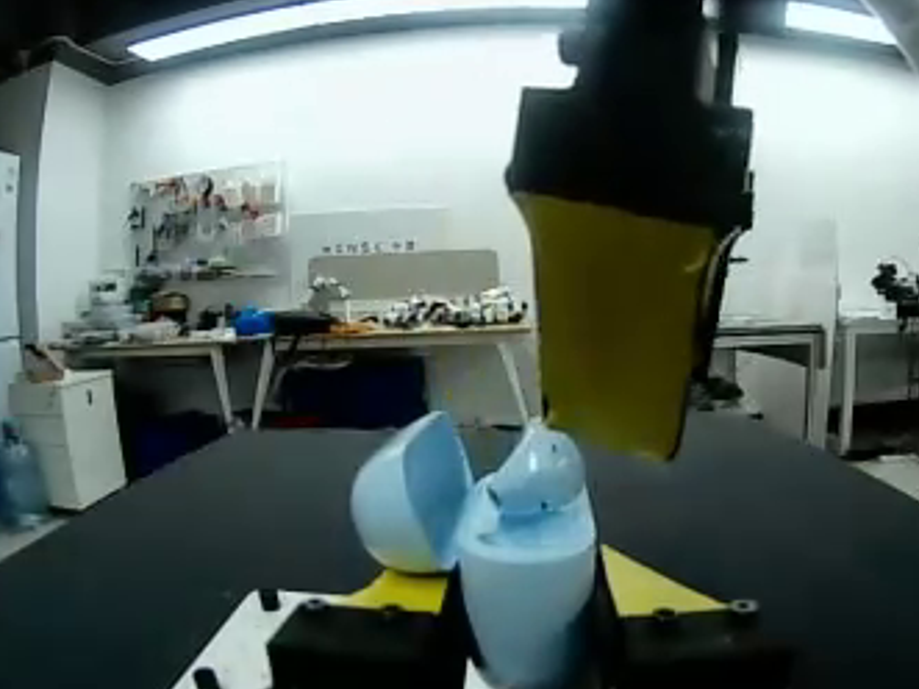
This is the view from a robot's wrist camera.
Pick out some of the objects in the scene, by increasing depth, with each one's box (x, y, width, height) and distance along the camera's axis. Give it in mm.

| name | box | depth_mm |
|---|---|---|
| white drawer cabinet | [8, 370, 117, 141] | 1981 |
| tool pegboard | [125, 161, 164, 120] | 3054 |
| white board | [289, 206, 161, 61] | 3119 |

